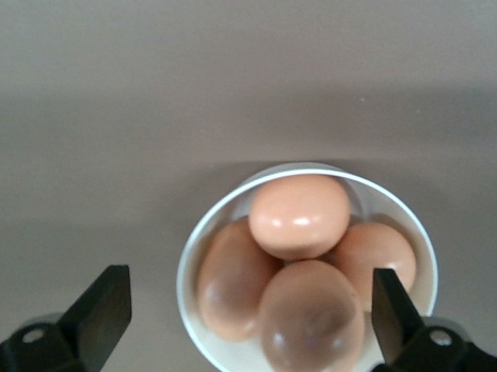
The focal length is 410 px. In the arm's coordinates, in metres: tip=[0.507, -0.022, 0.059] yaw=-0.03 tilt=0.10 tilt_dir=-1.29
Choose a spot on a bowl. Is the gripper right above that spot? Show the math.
Bowl: at (242, 361)
Where the gripper would land: (256, 243)
Offset right in the picture ≈ -0.009 m
Offset up in the picture ≈ -0.062 m
Picture right, in the arm's axes = (cos(yaw), sin(yaw)) = (cos(-0.03), sin(-0.03)) = (1.000, -0.030)
Picture up, in the arm's axes = (-sin(yaw), cos(yaw)) = (0.030, 1.000)
Move = offset right × picture right + offset up × picture up = -0.009 × (1.000, -0.030) + (-0.062) × (0.030, 1.000) = (-0.011, -0.062) m
New position = tip + move = (0.507, -0.022) + (-0.011, -0.062) = (0.496, -0.084) m
Length of the move = √((-0.011)² + (-0.062)²) = 0.063 m
Lined up (within 0.02 m)? 0.063 ≥ 0.02, so no
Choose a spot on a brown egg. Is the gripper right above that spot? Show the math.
Brown egg: at (311, 311)
Where the gripper would land: (256, 243)
Offset right in the picture ≈ 0.021 m
Offset up in the picture ≈ -0.012 m
Picture right, in the arm's axes = (cos(yaw), sin(yaw)) = (cos(-0.03), sin(-0.03)) = (1.000, -0.030)
Picture up, in the arm's axes = (-sin(yaw), cos(yaw)) = (0.030, 1.000)
Move = offset right × picture right + offset up × picture up = 0.021 × (1.000, -0.030) + (-0.012) × (0.030, 1.000) = (0.021, -0.013) m
New position = tip + move = (0.507, -0.022) + (0.021, -0.013) = (0.528, -0.035) m
Length of the move = √(0.021² + (-0.013)²) = 0.025 m
Lined up (within 0.02 m)? 0.025 ≥ 0.02, so no
